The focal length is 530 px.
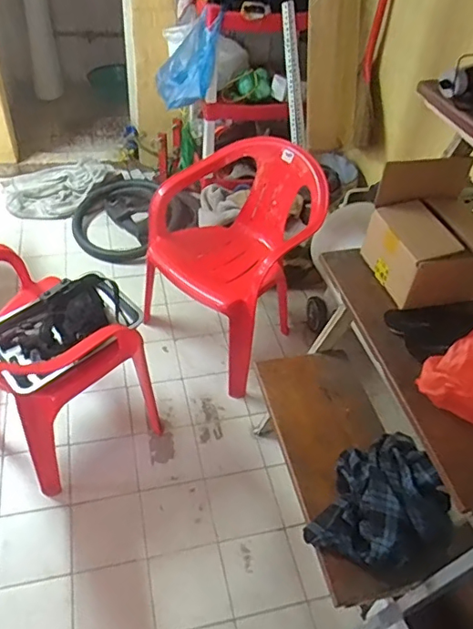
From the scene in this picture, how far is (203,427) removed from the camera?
1699 millimetres

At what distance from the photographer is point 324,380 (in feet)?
4.398

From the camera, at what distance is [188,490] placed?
1546mm

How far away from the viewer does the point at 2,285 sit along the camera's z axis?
2.051 m

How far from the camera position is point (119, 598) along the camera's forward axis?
1332 millimetres

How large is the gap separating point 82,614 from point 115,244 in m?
1.449

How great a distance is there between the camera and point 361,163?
83.76 inches

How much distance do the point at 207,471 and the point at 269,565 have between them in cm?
32.1

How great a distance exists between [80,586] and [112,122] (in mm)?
2189

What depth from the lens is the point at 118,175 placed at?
238.0 centimetres

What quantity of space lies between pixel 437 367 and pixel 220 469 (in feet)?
3.082

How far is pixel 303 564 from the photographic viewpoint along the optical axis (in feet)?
4.599

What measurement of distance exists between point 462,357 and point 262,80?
1.643m

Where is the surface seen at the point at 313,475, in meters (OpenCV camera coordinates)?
(0.179, 0.374, 1.222)

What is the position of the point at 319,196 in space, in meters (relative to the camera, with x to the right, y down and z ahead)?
(0.255, -0.364, 1.613)

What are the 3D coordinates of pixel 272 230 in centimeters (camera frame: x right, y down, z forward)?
(12.3, -28.3, 177.2)

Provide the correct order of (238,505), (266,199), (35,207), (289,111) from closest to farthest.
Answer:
(238,505), (266,199), (289,111), (35,207)

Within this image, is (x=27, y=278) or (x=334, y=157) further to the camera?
(x=334, y=157)

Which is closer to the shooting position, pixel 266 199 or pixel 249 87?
pixel 266 199

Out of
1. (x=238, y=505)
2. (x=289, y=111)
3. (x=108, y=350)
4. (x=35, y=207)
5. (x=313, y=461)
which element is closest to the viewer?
(x=313, y=461)

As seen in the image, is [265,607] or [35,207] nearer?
[265,607]

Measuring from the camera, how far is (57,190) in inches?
94.78

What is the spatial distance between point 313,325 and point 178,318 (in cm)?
51.4
